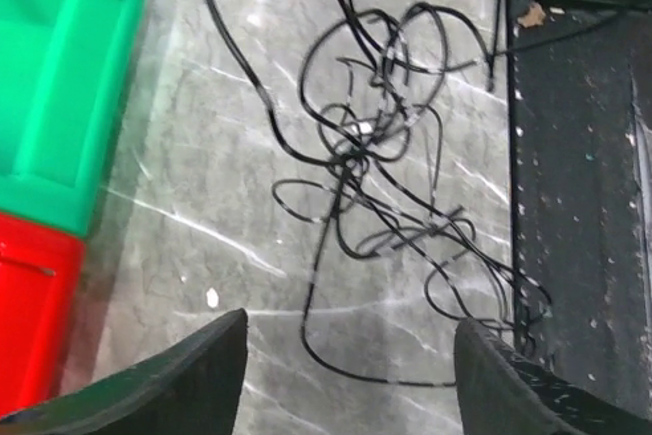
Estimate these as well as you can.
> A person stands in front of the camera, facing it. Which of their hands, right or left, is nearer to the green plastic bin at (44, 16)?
right
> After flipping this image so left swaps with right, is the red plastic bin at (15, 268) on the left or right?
right
